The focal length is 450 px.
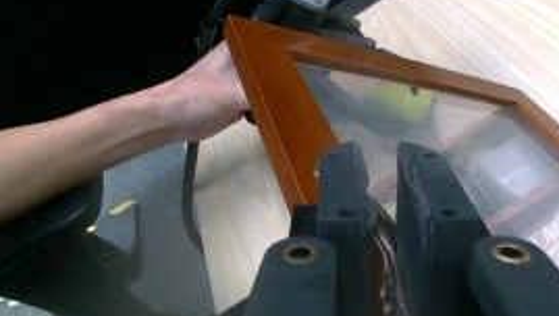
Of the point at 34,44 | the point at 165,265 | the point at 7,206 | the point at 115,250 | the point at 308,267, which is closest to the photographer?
the point at 308,267

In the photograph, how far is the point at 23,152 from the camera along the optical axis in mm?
418

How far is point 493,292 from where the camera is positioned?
2.45 inches

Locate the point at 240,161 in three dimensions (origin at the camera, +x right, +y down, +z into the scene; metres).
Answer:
(-0.038, 0.003, 0.472)

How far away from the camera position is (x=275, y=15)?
292mm

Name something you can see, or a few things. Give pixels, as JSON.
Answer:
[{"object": "small metal handle", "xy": [387, 287]}]

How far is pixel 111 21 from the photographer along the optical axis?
0.894m

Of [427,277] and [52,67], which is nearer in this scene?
[427,277]

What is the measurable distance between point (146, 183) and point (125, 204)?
11.0 centimetres

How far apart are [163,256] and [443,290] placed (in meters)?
1.565

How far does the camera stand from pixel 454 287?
0.262 feet

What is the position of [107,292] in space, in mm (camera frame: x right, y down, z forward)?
(-189, 150, 531)

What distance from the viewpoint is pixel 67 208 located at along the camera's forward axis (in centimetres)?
42.5

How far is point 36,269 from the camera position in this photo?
460 millimetres

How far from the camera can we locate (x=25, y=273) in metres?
0.455

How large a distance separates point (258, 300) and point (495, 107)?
0.271 meters

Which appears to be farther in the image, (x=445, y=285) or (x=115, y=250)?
(x=115, y=250)
